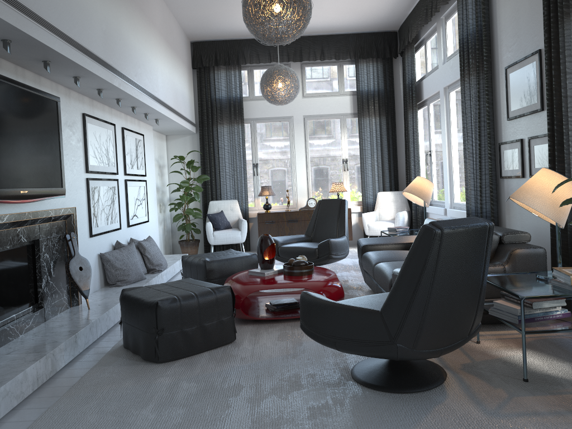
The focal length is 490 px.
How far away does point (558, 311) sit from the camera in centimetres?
251

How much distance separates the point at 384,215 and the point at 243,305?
3973 millimetres

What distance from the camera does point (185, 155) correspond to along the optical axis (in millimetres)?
7815

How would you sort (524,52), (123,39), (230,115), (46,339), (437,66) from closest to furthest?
1. (46,339)
2. (524,52)
3. (123,39)
4. (437,66)
5. (230,115)

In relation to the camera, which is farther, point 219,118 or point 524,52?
point 219,118

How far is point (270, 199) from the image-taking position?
7.86 m

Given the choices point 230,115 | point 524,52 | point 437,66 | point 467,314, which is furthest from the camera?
point 230,115

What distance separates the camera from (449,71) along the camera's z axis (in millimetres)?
5788

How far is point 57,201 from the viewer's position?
3.75 m

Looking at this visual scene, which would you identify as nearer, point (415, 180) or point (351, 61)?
point (415, 180)

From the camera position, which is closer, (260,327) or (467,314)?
(467,314)

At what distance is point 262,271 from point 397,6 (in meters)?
4.47

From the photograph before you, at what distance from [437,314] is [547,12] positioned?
8.19 feet

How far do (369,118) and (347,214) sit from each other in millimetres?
2662

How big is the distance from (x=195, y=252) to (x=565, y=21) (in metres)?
5.49

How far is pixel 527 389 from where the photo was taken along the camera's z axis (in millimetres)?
2275

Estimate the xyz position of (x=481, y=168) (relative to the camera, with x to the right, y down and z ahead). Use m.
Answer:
(1.86, -0.25, 4.71)

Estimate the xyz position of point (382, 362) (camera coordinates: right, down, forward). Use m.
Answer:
(0.49, 0.86, 2.54)

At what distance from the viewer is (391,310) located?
2.13 metres

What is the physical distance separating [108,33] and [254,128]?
399 centimetres

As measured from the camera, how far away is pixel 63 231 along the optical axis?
3.76 meters

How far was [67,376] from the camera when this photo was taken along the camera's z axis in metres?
2.76

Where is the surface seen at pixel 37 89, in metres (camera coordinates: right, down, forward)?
(-1.64, -0.70, 3.28)
